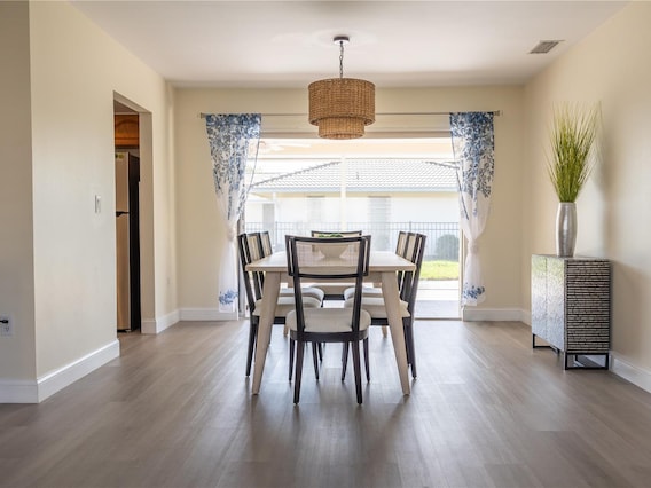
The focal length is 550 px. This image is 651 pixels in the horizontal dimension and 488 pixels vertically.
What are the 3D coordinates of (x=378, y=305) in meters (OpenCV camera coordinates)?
(0.34, 0.39, 3.47)

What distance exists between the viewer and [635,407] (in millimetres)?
2974

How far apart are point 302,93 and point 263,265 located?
9.38 feet

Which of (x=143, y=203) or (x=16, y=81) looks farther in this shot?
(x=143, y=203)

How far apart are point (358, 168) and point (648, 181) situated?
12.8ft

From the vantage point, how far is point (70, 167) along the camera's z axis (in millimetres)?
3512

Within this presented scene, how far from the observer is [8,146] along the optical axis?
10.1 feet

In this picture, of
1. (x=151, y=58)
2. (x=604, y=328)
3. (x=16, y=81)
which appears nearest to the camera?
(x=16, y=81)

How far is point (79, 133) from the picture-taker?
364 cm

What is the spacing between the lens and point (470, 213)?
18.2ft

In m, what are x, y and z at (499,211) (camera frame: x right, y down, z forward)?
(1.78, -0.34, 5.63)

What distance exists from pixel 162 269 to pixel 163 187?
805mm

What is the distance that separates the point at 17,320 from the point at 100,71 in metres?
1.89

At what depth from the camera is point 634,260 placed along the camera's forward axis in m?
3.44

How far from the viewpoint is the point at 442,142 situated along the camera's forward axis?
6.45 metres

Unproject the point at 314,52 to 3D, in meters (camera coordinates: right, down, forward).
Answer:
(-0.09, -1.55, 4.44)

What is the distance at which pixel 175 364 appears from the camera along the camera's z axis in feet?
12.9

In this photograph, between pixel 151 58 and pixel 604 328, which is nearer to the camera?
pixel 604 328

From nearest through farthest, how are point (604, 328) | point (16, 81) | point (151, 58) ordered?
point (16, 81) → point (604, 328) → point (151, 58)

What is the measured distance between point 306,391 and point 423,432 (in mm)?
877

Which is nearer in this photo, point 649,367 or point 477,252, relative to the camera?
point 649,367

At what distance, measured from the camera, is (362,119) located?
395 centimetres

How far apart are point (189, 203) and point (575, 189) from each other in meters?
3.68
